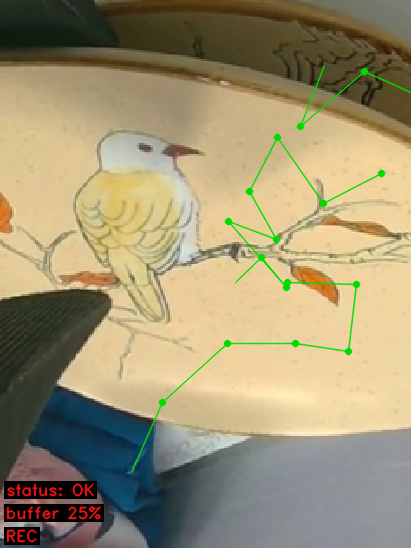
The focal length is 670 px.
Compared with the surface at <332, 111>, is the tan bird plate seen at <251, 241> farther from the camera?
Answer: yes
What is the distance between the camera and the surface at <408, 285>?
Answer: 17.4 centimeters
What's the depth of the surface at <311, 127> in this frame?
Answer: 13.1 centimeters
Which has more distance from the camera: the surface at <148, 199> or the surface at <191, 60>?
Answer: the surface at <148, 199>
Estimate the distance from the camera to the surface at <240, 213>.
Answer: 17.0 centimeters
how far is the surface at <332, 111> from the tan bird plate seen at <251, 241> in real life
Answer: 6.3 centimeters
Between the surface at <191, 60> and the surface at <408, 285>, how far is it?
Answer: 8.8 centimeters
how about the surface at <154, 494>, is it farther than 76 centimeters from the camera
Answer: no
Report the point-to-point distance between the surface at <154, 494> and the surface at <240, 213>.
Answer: 32.4 centimeters
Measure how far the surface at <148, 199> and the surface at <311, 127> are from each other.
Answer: 5.7 centimeters
